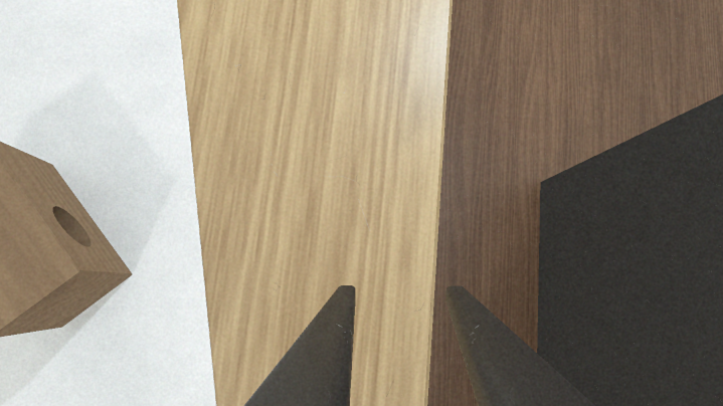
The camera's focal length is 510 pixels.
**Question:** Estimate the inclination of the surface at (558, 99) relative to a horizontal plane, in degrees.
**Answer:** 0

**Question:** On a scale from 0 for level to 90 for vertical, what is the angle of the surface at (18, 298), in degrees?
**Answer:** 0

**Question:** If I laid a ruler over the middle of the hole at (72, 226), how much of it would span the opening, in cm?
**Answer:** 2.1

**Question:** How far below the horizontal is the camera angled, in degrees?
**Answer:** 80

